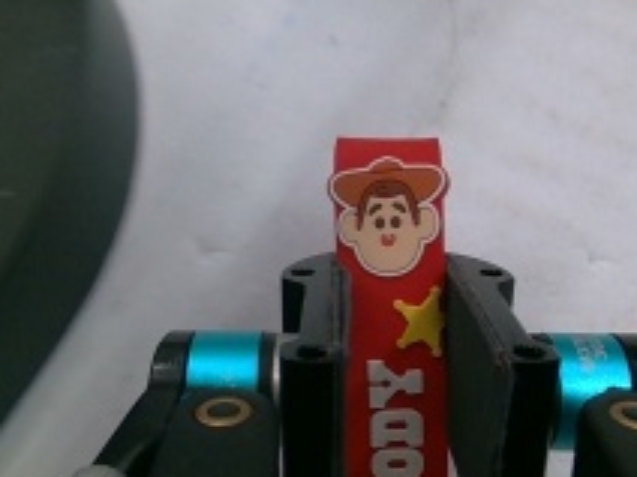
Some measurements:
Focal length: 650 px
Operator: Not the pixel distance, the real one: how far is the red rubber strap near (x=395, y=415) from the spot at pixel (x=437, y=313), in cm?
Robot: 1.5 cm
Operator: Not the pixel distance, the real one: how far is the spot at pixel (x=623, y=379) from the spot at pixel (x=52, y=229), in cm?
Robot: 9.2 cm
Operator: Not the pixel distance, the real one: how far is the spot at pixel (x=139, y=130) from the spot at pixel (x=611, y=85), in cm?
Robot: 9.9 cm
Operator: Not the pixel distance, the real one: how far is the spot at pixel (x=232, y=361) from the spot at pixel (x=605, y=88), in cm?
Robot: 10.2 cm
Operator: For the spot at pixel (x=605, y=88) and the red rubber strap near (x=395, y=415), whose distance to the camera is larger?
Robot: The spot at pixel (x=605, y=88), I'd say.
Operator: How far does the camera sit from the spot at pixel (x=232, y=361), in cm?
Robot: Close to 8.1 cm.
